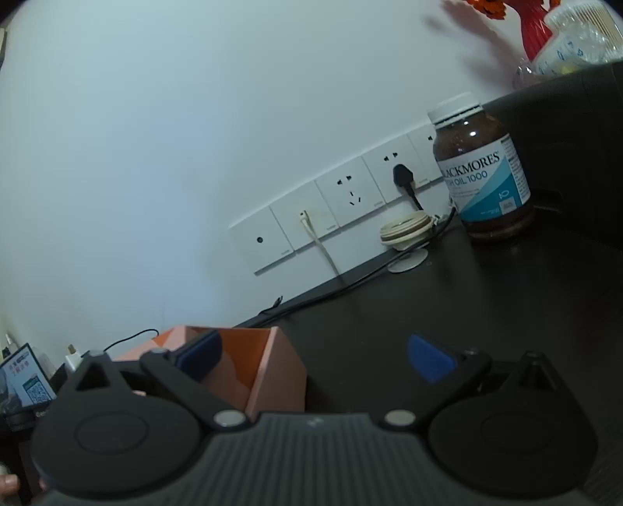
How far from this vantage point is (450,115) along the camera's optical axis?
0.26 metres

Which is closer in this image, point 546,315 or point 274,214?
point 546,315

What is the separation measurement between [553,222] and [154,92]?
67.4 cm

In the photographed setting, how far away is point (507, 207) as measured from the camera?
0.826ft

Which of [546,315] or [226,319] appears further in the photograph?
[226,319]

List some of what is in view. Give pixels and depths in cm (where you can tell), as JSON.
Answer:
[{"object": "cable spool", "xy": [405, 232]}, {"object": "brown supplement bottle", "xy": [483, 175], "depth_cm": 25.1}, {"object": "wall sockets", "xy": [343, 202], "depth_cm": 45.6}]

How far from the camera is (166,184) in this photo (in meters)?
0.47

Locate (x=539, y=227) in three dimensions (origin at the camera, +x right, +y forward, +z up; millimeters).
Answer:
(254, 249, 42)

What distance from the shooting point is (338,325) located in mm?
324

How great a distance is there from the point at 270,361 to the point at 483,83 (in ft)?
1.80

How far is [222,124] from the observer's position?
44.0 centimetres

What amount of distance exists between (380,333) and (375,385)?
0.07 metres

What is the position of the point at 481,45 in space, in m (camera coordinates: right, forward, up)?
(0.315, 0.351, 0.410)

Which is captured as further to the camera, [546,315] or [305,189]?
[305,189]

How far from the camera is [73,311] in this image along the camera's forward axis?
0.58 m

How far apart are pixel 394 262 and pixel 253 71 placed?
0.40m

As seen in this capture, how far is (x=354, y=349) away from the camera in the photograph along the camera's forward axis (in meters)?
0.26

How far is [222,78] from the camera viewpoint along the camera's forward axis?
41.5cm
